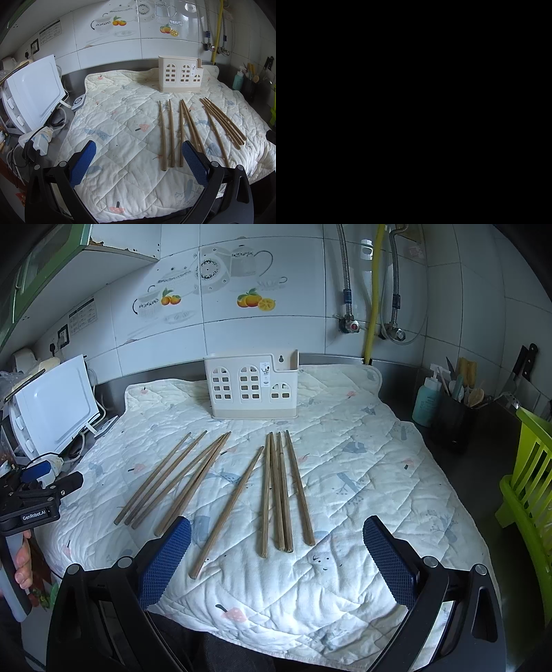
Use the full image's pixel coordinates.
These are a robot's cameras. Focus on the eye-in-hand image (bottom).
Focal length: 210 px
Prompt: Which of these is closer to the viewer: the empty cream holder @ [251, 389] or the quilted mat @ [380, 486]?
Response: The quilted mat.

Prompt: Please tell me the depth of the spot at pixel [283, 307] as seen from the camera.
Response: Looks like 0.449 metres.

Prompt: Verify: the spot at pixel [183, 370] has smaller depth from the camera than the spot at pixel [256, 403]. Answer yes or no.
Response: no

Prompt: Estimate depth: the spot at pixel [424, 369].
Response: It's roughly 0.480 metres from the lens.

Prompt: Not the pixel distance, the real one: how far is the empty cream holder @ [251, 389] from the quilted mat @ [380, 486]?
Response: Somewhere around 0.301 metres.

